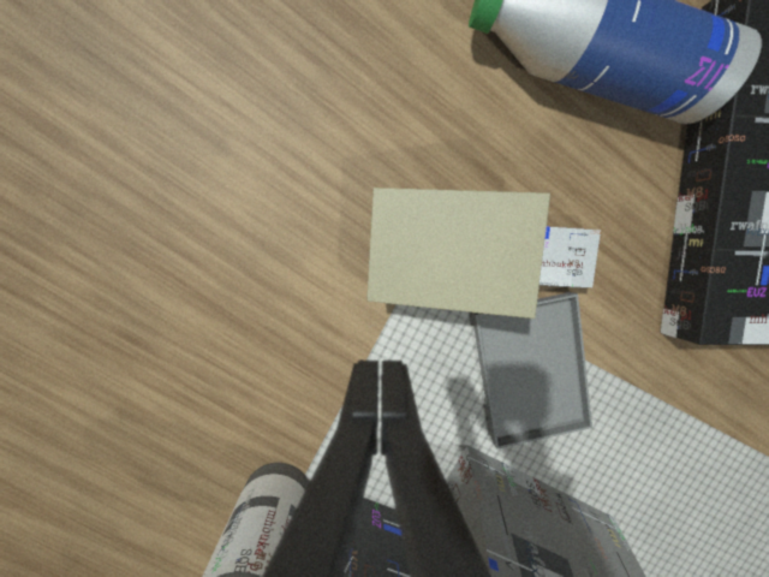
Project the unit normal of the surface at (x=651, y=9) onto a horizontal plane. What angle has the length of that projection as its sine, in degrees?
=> 12
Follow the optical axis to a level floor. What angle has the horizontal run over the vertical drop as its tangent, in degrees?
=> 9
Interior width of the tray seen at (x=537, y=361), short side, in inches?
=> 3.1
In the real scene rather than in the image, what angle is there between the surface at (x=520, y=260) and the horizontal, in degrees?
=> 17
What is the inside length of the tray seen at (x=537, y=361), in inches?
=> 4.4
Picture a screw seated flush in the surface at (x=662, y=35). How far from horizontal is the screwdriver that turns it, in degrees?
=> 79
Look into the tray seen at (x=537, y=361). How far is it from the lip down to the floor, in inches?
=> 0.3
